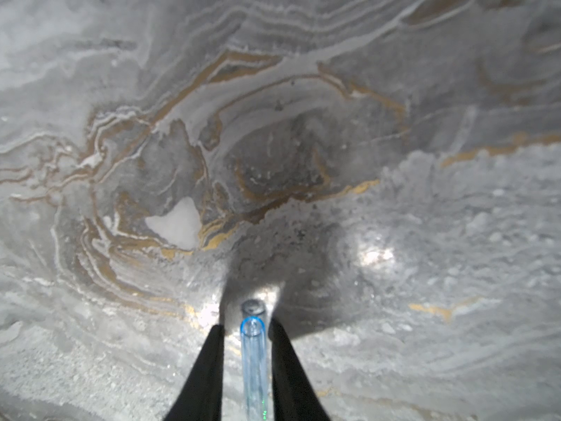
Checking: how far is the surface at (x=96, y=318) from the surface at (x=195, y=221)? (Unit: centimetres) Format: JSON
Answer:
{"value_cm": 7.0}
Between the surface at (x=288, y=120) and the surface at (x=411, y=331), which is at greater depth? Format: JSON
Answer:
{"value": "surface at (x=411, y=331)"}
What depth does the camera see the surface at (x=305, y=177) at? (Unit: centimetres) Format: JSON
Answer:
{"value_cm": 7.5}
What's the distance from my viewpoint to the surface at (x=408, y=192)? (Unit: centimetres) Format: JSON
Answer:
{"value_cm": 7.7}
depth from camera for the surface at (x=302, y=258)
(Unit: centimetres) Format: JSON
Answer:
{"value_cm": 8.5}
